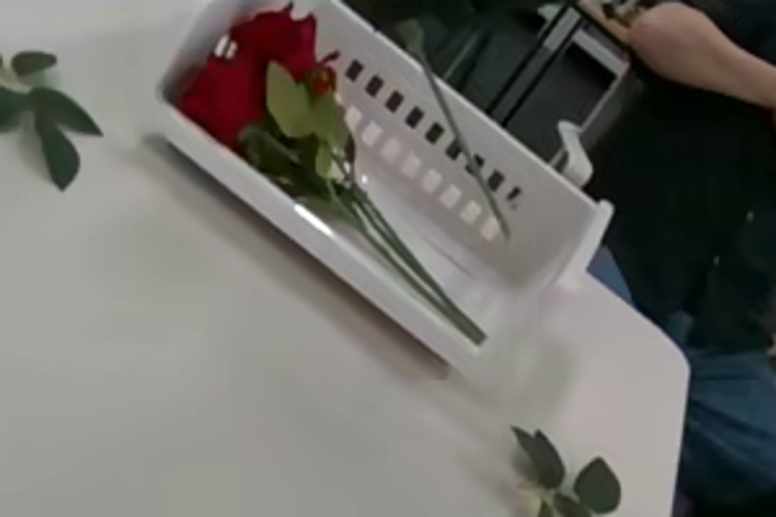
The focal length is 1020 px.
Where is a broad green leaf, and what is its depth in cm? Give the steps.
Location: (598, 489)
Endpoints: (581, 471), (617, 507)
Span in pixels = √((617 - 581)² + (507 - 471)²) = 51 px
Real span ≈ 4.0 cm
Depth = focal length · real span / span in pixels = 1020 · 4.0 / 51 = 80.0 cm
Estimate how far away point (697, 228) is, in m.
1.596
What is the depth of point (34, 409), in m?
0.528
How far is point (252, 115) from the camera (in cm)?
79.8
